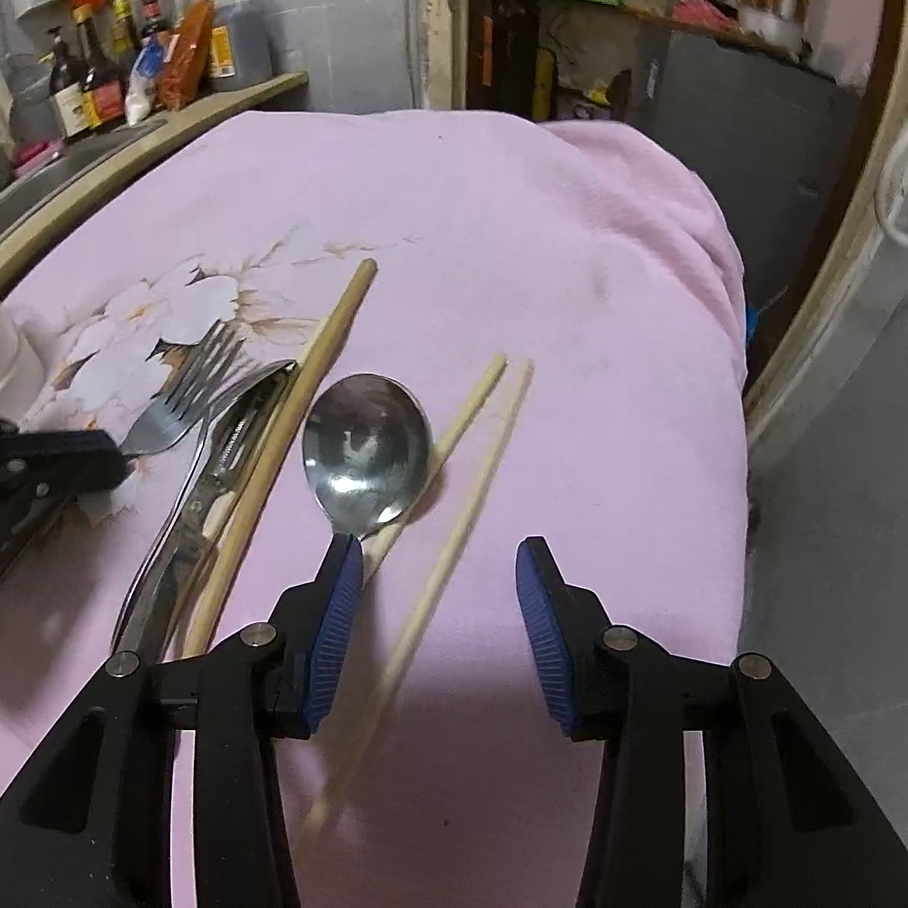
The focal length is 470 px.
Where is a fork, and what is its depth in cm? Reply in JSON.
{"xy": [188, 400], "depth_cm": 17.3}
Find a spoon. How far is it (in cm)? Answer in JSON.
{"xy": [367, 445], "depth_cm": 12.9}
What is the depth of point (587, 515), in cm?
13.7
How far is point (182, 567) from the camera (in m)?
0.13
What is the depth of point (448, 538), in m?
0.14
